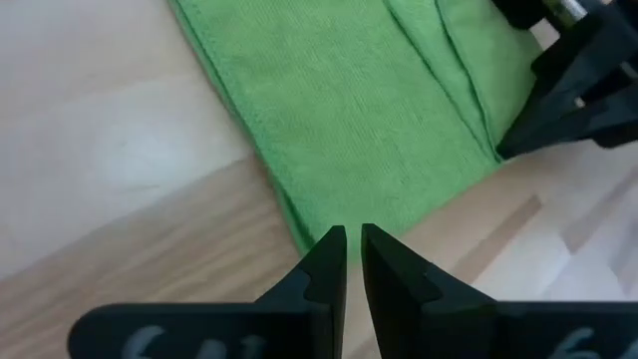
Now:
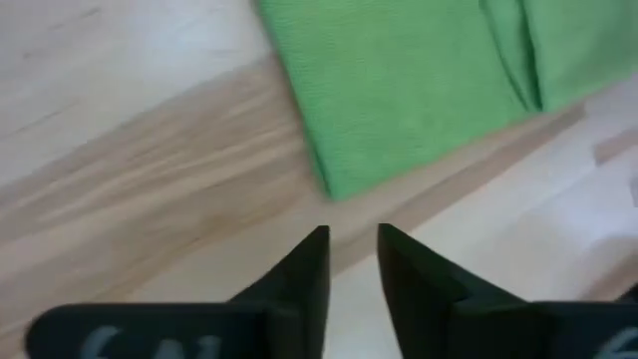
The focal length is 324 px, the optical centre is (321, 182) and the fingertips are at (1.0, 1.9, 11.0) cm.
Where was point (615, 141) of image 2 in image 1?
[579, 225]
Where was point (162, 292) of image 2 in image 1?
out of view
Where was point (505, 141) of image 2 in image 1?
[483, 233]
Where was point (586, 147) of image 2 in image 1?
[555, 235]
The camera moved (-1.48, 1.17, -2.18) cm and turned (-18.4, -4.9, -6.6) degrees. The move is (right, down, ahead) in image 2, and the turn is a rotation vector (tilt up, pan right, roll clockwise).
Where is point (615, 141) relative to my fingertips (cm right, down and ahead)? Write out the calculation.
Match in image 1: (579, 225)
Lens distortion: small, but the point shifts too little to triangulate reliably
Depth ≈ 21.0 cm
Right of the camera ≈ 19.3 cm
Down from the camera ≈ -2.7 cm
Offset = (right, down, depth) - fingertips = (19.3, -2.7, 21.0) - (1.0, 1.9, 11.0) = (18.3, -4.6, 10.0) cm
If I closed now, would that point be between the fingertips? no
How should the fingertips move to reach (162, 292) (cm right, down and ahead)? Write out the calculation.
Match in image 1: out of view, so can't triangulate
Depth ≈ 13.4 cm
Right of the camera = (x - centre x) × depth / focal length = (162 - 321) × 13.4 / 324 = -6.6 cm
Down from the camera = (y - centre y) × depth / focal length = (292 - 182) × 13.4 / 324 = 4.5 cm
Offset = (right, down, depth) - fingertips = (-6.6, 4.5, 13.4) - (1.0, 1.9, 11.0) = (-7.6, 2.6, 2.4) cm
If I closed now, would that point be between the fingertips? no
